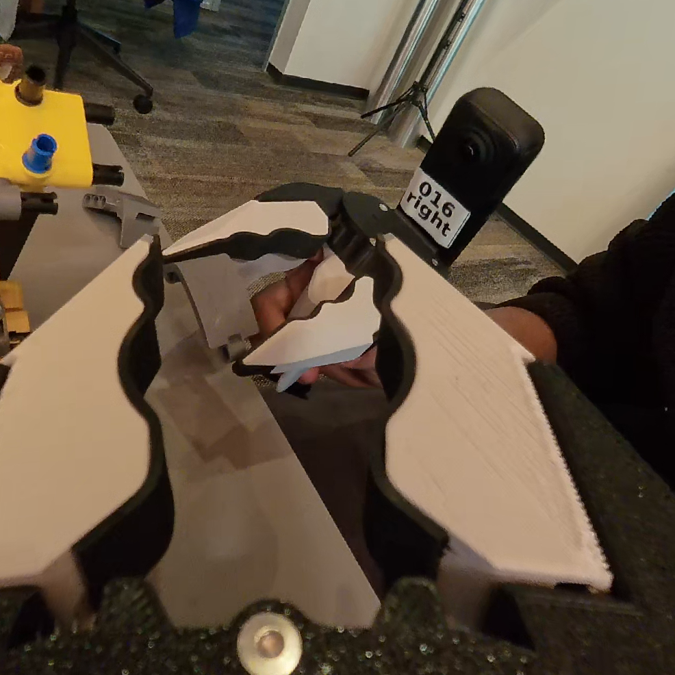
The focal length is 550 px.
Determine whether the spot at (417, 352) or the spot at (651, 609) is closer to the camera. Answer in a sentence.
The spot at (651, 609) is nearer the lens.
Give the 3D distance separating the spot at (651, 609) and the spot at (298, 51). I need it in cm. No need to be exact. Tell me briefly.
Roughly 309 cm in a straight line.
For this image, determine the depth of the spot at (298, 51). I need it in cm. No need to be exact. Tell me briefly.
273 cm, roughly.
Which is closer to where the photo was taken from, the spot at (372, 95) or the spot at (600, 261)? Answer in a sentence.
The spot at (600, 261) is nearer the lens.
